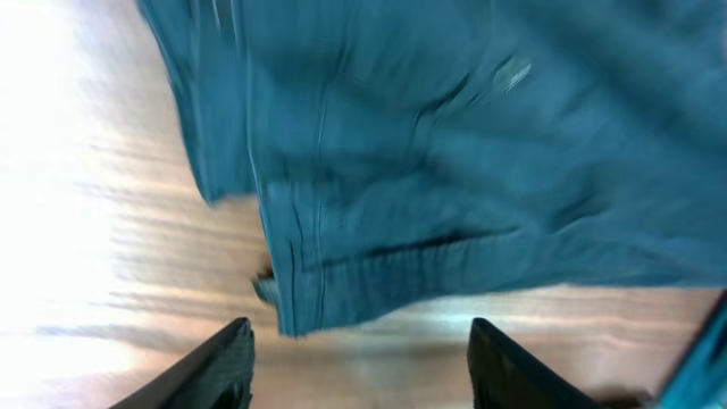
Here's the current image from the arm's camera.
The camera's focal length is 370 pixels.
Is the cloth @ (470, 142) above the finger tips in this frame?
Yes.

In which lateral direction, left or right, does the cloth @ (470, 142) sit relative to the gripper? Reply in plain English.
Right for the cloth @ (470, 142).

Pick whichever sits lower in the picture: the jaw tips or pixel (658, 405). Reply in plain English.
Pixel (658, 405) is lower in the picture.

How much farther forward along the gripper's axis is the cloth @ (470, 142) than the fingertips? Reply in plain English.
I'd say 191 mm.

